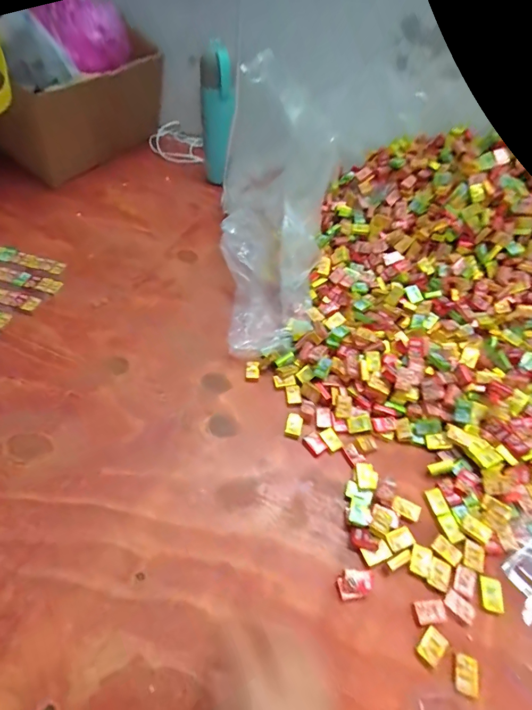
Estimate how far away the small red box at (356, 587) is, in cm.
35.3
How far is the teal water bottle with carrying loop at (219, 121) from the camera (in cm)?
70.5
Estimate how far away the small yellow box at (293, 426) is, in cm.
44.8
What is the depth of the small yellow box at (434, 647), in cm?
32.7
